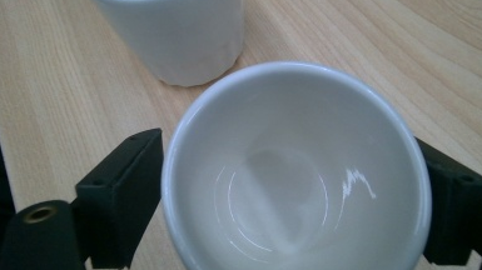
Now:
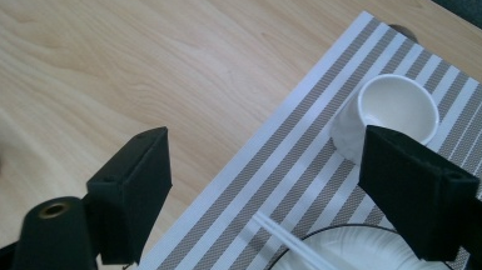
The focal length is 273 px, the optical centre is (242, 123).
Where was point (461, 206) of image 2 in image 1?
on the gripper
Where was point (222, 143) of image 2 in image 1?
out of view
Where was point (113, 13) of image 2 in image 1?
out of view
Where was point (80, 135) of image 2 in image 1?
[364, 41]
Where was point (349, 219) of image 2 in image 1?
out of view
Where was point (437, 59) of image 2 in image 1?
out of view
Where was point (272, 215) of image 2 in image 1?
out of view
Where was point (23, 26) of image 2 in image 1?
out of view
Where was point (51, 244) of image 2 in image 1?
on the gripper
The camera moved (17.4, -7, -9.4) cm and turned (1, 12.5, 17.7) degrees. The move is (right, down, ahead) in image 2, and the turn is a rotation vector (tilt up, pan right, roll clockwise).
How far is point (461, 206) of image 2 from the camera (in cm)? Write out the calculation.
Match in image 1: it moves with the camera, so can't triangulate
Depth by eye: about 6.5 cm
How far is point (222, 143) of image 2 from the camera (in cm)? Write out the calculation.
Match in image 1: out of view, so can't triangulate
Depth by eye: about 26.4 cm
